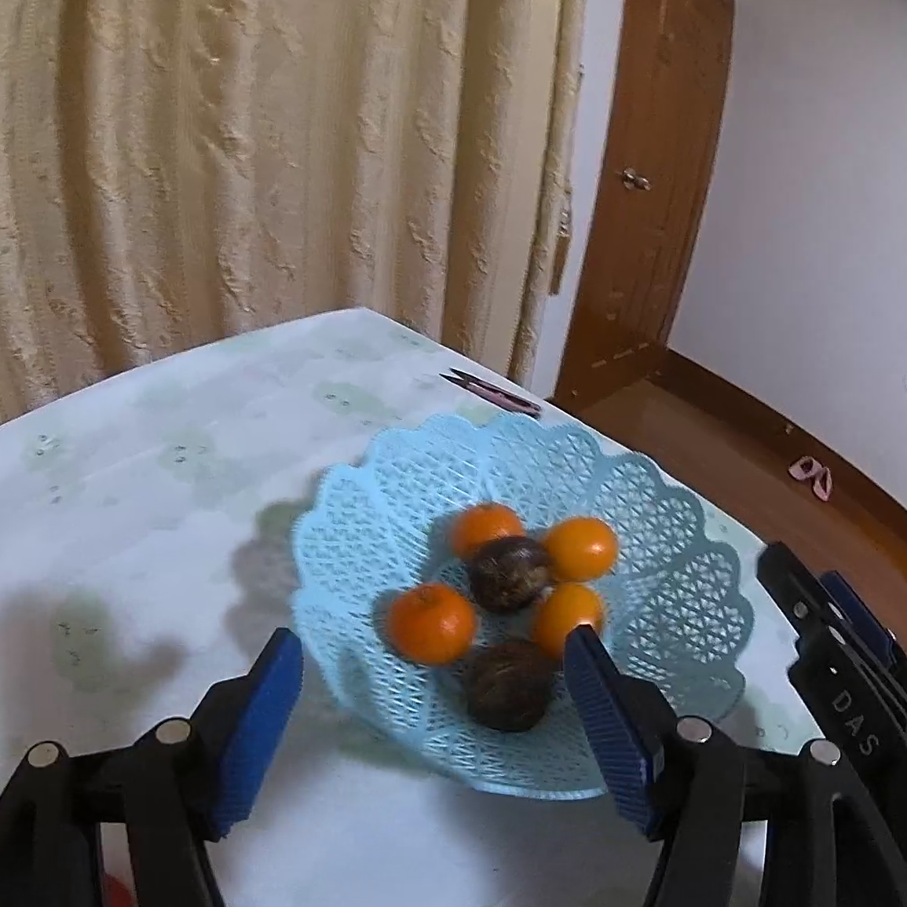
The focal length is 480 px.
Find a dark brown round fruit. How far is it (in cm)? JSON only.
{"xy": [510, 570], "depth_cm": 21.9}
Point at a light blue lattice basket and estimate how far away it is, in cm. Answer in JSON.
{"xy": [374, 531], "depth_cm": 24.6}
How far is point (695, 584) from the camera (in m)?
0.223
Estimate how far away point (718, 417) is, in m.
2.093
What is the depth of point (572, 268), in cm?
126.8
